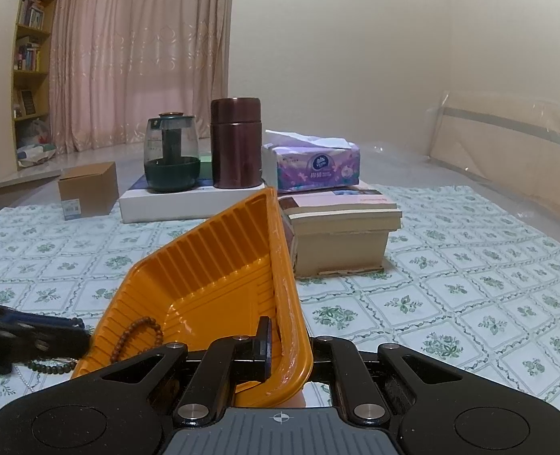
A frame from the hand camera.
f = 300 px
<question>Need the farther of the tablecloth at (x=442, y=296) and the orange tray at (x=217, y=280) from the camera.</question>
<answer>The tablecloth</answer>
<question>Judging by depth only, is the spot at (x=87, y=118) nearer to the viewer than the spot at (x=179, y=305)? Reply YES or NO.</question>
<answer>NO</answer>
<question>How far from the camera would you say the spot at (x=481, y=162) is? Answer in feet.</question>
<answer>4.1 ft</answer>
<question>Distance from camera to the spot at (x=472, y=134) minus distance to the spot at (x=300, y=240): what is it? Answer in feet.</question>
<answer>3.0 ft</answer>
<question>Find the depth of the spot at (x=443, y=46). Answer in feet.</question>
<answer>4.5 ft</answer>
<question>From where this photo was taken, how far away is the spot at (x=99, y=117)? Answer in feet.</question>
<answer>5.9 ft</answer>
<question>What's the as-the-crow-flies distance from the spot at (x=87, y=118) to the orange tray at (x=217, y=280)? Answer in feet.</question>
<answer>7.1 ft</answer>
